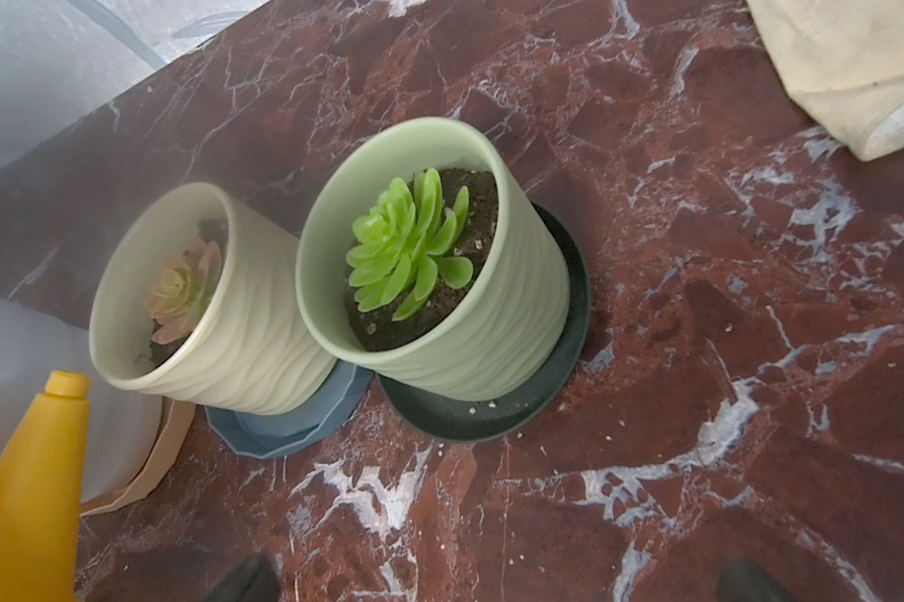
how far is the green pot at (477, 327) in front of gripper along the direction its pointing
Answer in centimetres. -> Approximately 10.6 centimetres.
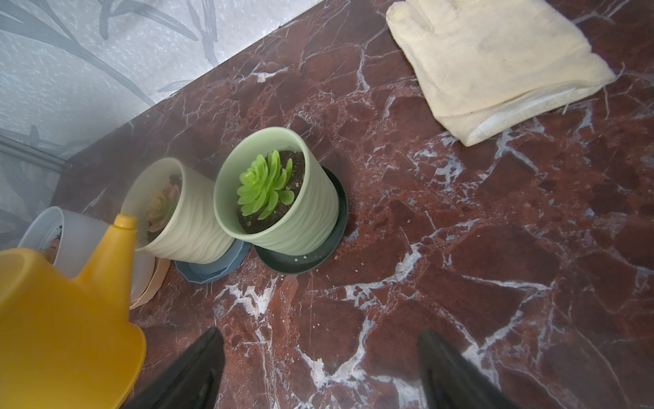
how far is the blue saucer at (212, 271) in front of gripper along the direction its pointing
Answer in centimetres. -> Approximately 17.5 centimetres.
